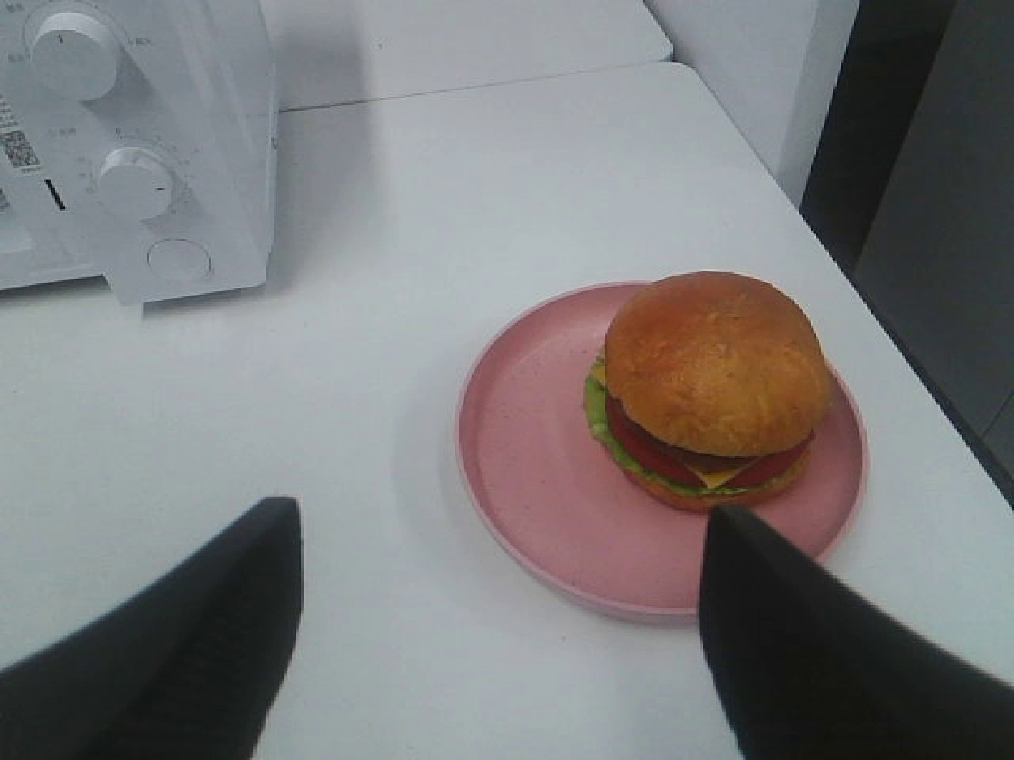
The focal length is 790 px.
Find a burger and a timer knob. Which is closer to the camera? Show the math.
Burger: at (709, 380), depth ≈ 34.3 cm
Timer knob: at (135, 181), depth ≈ 42.3 cm
Comparison: 34.3 < 42.3
Closer: burger
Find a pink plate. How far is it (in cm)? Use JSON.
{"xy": [555, 499], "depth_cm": 40.3}
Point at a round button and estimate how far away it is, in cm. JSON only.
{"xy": [75, 51], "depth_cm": 37.0}
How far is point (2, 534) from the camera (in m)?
0.413
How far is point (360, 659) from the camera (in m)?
0.359
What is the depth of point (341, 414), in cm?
45.4
